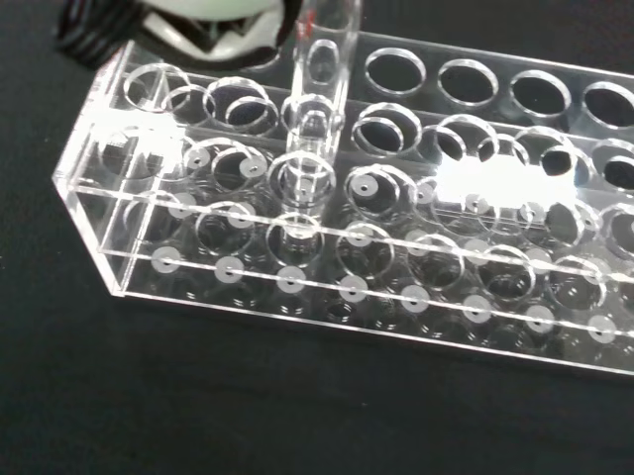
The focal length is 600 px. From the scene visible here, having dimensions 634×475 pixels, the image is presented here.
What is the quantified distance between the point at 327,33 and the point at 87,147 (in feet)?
0.24

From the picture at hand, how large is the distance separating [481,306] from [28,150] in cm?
19.2

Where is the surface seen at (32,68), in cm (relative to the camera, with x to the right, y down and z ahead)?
(-13.0, -7.7, 27.5)

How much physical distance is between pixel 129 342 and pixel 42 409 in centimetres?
3.4

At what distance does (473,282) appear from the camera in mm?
217

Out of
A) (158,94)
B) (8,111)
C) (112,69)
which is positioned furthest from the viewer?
(8,111)

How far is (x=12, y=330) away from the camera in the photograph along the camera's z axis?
0.22m

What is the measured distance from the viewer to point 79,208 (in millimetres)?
175

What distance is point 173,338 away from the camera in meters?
0.22

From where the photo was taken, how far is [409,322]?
22.9 cm

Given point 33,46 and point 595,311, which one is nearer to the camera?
point 595,311

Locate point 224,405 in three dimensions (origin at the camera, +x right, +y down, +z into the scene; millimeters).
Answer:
(-33, 58, 209)

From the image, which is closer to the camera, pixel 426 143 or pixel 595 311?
pixel 426 143

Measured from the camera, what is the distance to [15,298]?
0.726 feet

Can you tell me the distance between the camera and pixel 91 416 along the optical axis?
0.20 meters

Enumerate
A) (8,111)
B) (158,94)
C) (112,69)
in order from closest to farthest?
1. (112,69)
2. (158,94)
3. (8,111)

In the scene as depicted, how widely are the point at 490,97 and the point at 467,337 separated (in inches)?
3.50

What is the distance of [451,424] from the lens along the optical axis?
0.700 ft

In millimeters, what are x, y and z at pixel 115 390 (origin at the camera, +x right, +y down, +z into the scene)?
(-70, 52, 209)

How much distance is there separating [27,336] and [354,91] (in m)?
0.14

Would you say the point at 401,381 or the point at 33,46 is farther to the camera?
the point at 33,46

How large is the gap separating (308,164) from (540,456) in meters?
0.13

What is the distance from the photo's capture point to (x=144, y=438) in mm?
202
